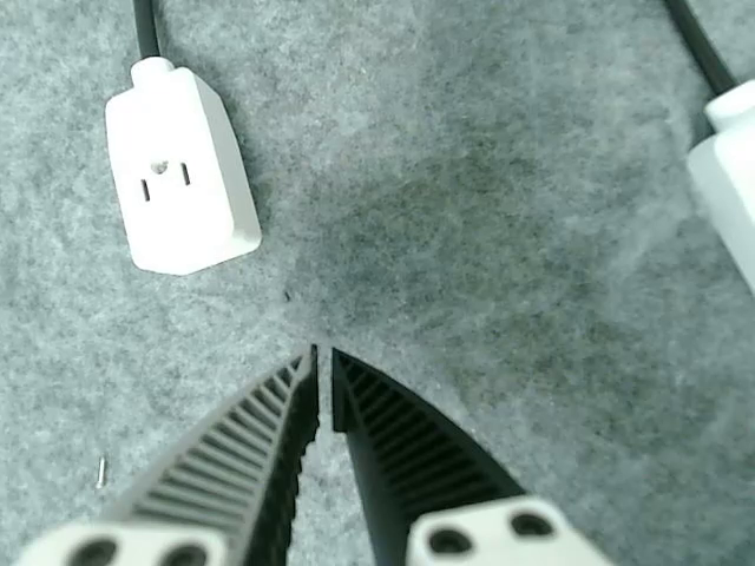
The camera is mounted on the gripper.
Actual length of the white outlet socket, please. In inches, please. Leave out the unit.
2.3
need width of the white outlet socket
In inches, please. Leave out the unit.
1.3
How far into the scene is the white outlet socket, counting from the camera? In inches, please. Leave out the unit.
5.2
